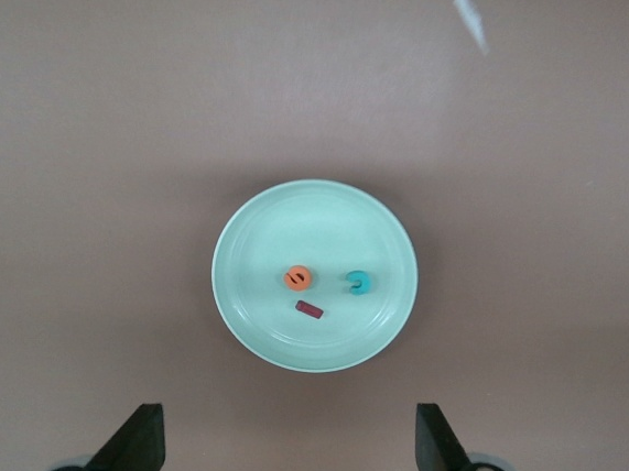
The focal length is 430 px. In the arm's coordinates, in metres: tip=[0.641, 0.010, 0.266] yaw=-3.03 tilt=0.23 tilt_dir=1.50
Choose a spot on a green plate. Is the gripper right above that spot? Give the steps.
Green plate: at (328, 227)
Where the gripper would land: (318, 229)
Gap right in the picture ≈ 0.010 m
Gap up in the picture ≈ 0.002 m
Picture right, in the arm's axes = (cos(yaw), sin(yaw)) = (cos(-3.03), sin(-3.03)) = (-0.994, -0.111)
Picture up, in the arm's axes = (-sin(yaw), cos(yaw)) = (0.111, -0.994)
Move = gap right × picture right + gap up × picture up = 0.010 × (-0.994, -0.111) + 0.002 × (0.111, -0.994) = (-0.010, -0.003) m
Target = tip + move = (0.641, 0.010) + (-0.010, -0.003) = (0.631, 0.007) m
Distance to move = √((-0.010)² + (-0.003)²) = 0.010 m
Lined up (within 0.02 m)? 0.010 < 0.02, so yes
